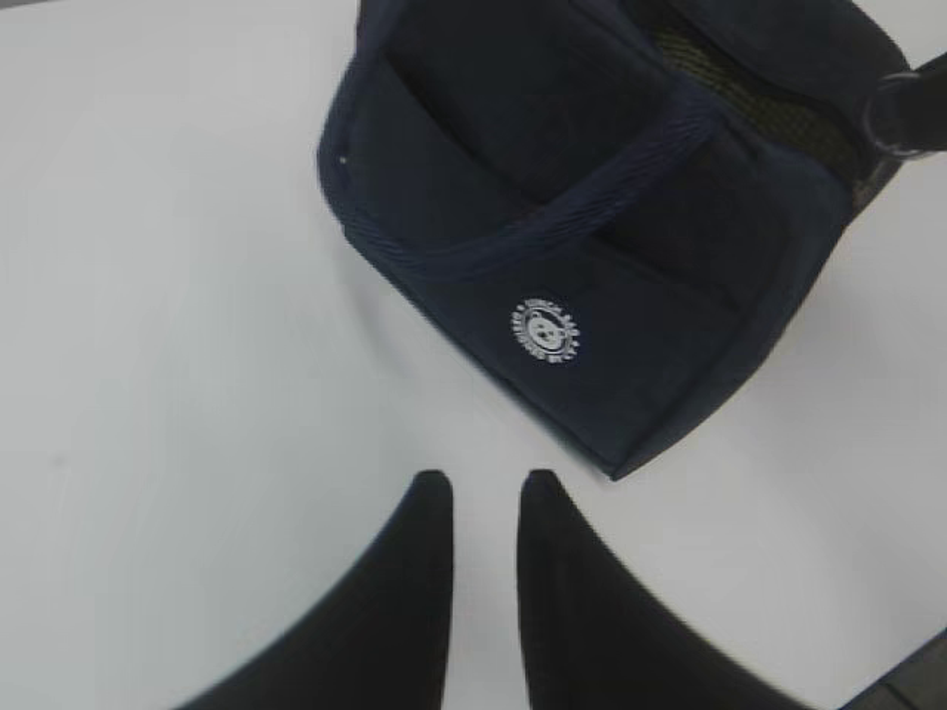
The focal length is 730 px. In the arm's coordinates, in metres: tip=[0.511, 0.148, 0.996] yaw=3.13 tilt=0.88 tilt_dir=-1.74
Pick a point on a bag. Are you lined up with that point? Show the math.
Bag: pixel (610, 191)
Spot straight below the gripper: (383, 647)
Gap right in the image ≈ 0.056 m
Gap up in the image ≈ 0.129 m
Image right, in the arm's axes = (cos(yaw), sin(yaw)) = (cos(3.13), sin(3.13)) = (-1.000, 0.012)
Image up, in the arm's axes = (-sin(yaw), cos(yaw)) = (-0.012, -1.000)
Move = gap right · image right + gap up · image up = 0.056 · (-1.000, 0.012) + 0.129 · (-0.012, -1.000) = (-0.058, -0.128) m
New position = tip + move = (0.511, 0.148) + (-0.058, -0.128) = (0.453, 0.020) m
Length of the move = √((-0.058)² + (-0.128)²) = 0.141 m
Lined up (within 0.02 m)? 0.141 ≥ 0.02, so no
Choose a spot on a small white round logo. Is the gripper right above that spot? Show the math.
Small white round logo: pixel (543, 329)
Spot straight below the gripper: (383, 647)
Gap right in the image ≈ 0.055 m
Gap up in the image ≈ 0.120 m
Image right, in the arm's axes = (cos(yaw), sin(yaw)) = (cos(3.13), sin(3.13)) = (-1.000, 0.012)
Image up, in the arm's axes = (-sin(yaw), cos(yaw)) = (-0.012, -1.000)
Move = gap right · image right + gap up · image up = 0.055 · (-1.000, 0.012) + 0.120 · (-0.012, -1.000) = (-0.056, -0.119) m
New position = tip + move = (0.511, 0.148) + (-0.056, -0.119) = (0.455, 0.029) m
Length of the move = √((-0.056)² + (-0.119)²) = 0.132 m
Lined up (within 0.02 m)? 0.132 ≥ 0.02, so no
